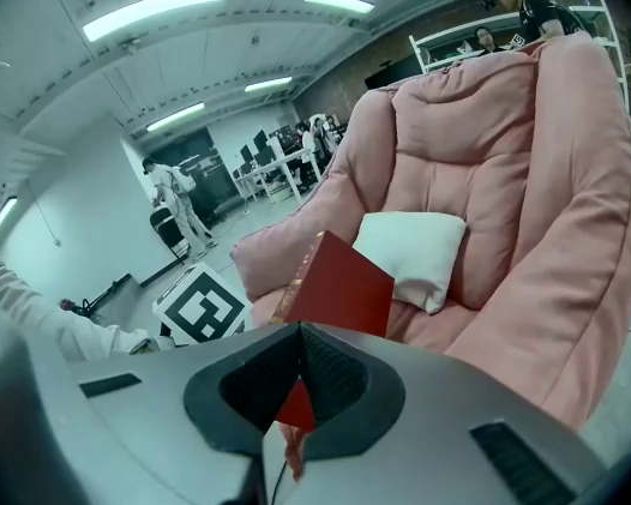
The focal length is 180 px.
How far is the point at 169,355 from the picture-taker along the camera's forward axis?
0.060 metres

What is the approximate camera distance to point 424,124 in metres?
0.333

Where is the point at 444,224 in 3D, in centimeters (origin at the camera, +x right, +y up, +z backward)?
(24.4, 4.8, -30.3)

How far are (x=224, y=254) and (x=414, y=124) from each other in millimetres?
2291

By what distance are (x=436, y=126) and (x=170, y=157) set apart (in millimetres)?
5208

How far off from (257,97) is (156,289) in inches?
193.78

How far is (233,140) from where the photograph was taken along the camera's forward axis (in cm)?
388.7

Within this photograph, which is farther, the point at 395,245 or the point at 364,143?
the point at 364,143

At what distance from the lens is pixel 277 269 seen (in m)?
0.449

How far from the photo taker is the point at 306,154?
259.4 centimetres

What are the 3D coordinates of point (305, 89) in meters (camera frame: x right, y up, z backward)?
(-0.210, 4.499, -3.901)

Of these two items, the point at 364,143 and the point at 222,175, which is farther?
the point at 222,175

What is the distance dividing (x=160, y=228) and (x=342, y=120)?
14.800 feet

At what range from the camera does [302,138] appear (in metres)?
2.706

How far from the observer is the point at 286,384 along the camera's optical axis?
3.76 inches

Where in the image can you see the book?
(338, 287)

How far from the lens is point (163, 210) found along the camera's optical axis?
2268 millimetres
